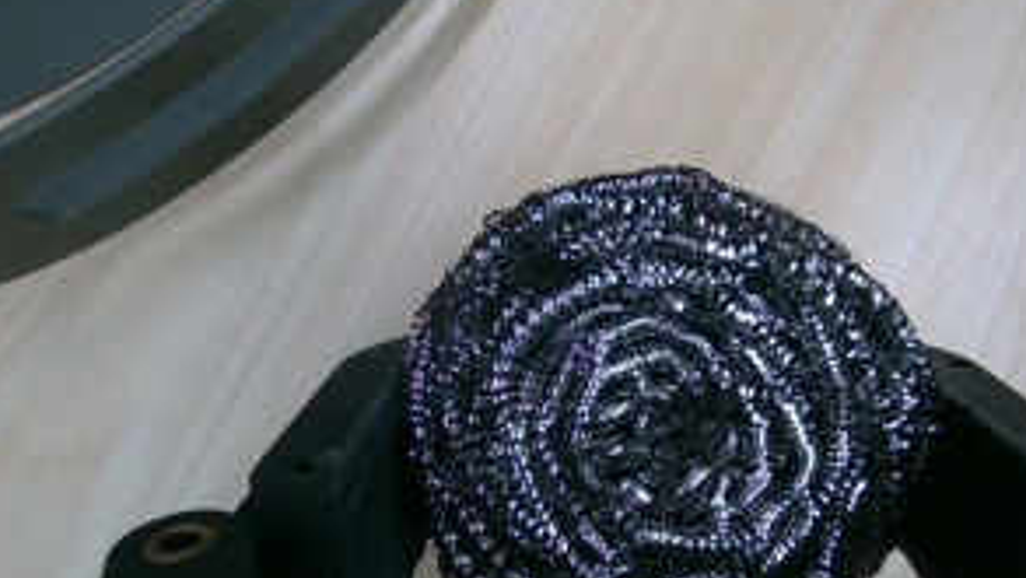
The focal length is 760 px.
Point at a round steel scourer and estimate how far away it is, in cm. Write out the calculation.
Location: (674, 387)
Endpoints: (431, 294), (878, 563)
Size in pixels = sqrt((878 - 431)**2 + (563 - 294)**2) = 522 px
Physical size ~ 5.5 cm
Depth = focal length * physical size / size in pixels = 760 * 5.5 / 522 = 8.0 cm
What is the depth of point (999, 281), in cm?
17.1
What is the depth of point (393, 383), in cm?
8.6
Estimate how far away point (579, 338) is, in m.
0.08
